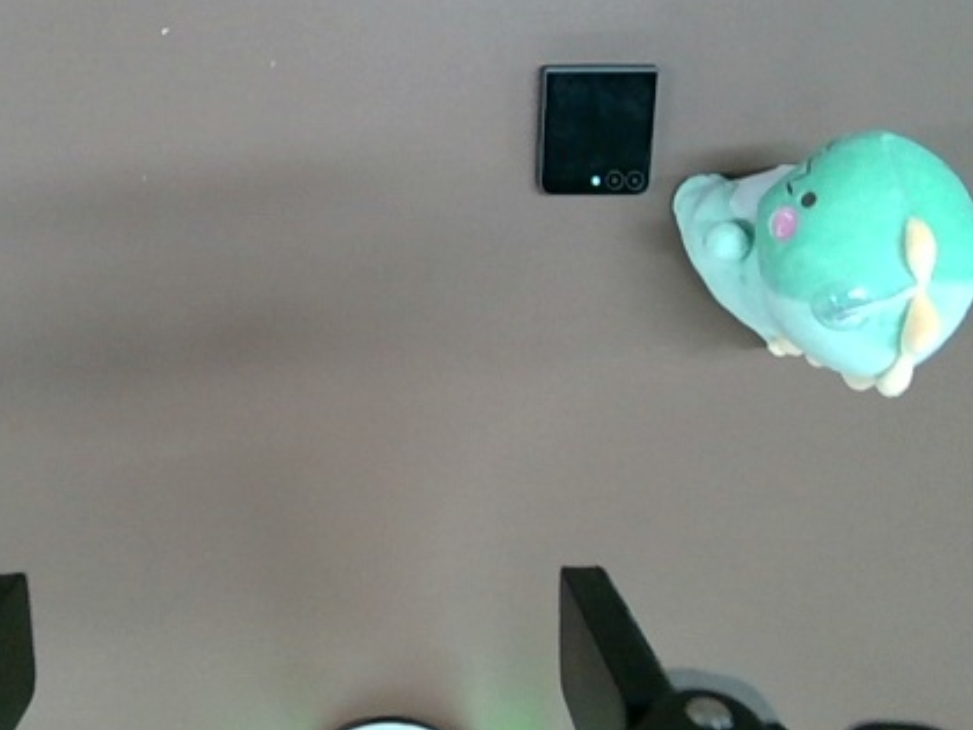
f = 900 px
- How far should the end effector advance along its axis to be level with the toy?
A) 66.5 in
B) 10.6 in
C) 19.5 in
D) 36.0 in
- B
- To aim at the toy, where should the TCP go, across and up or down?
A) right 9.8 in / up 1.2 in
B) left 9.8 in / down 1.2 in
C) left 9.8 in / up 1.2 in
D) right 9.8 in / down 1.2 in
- A
